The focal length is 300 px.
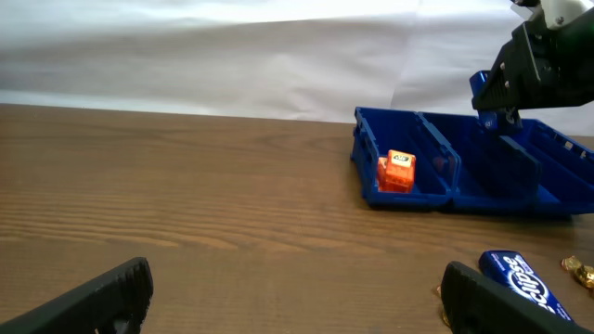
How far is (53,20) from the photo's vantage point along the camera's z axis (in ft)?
1.756

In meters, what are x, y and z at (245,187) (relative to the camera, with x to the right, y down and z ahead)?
(-0.063, 0.028, 0.419)

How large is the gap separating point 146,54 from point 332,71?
35.2 centimetres

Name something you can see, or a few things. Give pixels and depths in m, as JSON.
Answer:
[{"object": "tray", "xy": [483, 176], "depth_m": 0.447}, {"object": "loose tin", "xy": [520, 282], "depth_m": 0.275}]

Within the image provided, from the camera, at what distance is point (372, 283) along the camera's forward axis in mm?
299

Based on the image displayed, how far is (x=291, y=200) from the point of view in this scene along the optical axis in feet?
1.318

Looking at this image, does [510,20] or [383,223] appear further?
[510,20]

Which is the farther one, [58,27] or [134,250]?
[58,27]

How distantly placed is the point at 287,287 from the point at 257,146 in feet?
0.932

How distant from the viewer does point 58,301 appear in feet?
0.228

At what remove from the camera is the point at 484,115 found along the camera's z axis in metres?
0.378

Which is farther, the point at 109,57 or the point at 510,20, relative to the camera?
the point at 109,57

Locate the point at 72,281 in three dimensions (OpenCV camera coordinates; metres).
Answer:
(-0.203, 0.106, 0.278)

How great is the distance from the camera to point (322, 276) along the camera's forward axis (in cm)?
30.3

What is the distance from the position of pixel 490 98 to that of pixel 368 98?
27.3 cm

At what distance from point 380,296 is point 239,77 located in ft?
1.498

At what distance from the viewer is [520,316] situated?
6.3 cm

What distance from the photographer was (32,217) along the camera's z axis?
34.2cm
